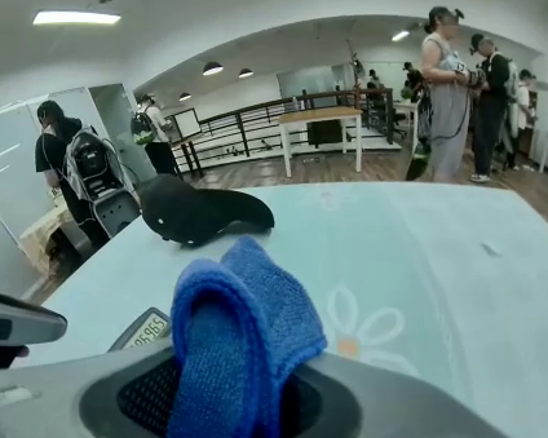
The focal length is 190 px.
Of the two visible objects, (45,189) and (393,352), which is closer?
(393,352)

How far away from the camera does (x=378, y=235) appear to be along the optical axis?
0.333 meters

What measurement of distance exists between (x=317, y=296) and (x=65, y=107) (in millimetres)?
3858

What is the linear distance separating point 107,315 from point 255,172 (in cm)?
298.9

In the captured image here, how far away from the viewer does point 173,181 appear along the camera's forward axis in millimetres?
285

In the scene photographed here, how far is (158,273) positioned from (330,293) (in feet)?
0.947

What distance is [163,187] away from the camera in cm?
28.0

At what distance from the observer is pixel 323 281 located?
0.864ft

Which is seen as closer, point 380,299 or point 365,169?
point 380,299

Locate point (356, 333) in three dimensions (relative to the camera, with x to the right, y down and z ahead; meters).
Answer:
(0.096, 0.122, 0.194)

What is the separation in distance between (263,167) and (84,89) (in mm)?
3320

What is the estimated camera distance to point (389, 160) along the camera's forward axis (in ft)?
9.080

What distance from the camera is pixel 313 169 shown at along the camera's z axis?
2777mm

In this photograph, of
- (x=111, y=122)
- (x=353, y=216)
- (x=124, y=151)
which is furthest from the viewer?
(x=124, y=151)

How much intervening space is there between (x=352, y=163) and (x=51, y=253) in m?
4.004

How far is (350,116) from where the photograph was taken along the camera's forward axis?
2.139 m

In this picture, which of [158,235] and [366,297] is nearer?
[366,297]

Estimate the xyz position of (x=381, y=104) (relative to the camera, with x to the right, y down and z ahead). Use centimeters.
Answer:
(217.4, -223.1, 352.9)

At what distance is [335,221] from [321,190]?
0.481ft

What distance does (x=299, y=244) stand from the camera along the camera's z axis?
1.099 ft

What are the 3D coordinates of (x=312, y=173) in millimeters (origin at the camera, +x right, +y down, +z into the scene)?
(516, -602, 2660)

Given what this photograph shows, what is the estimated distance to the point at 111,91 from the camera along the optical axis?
2587mm

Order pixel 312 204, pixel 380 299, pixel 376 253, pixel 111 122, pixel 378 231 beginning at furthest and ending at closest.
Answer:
pixel 111 122 > pixel 312 204 > pixel 378 231 > pixel 376 253 > pixel 380 299
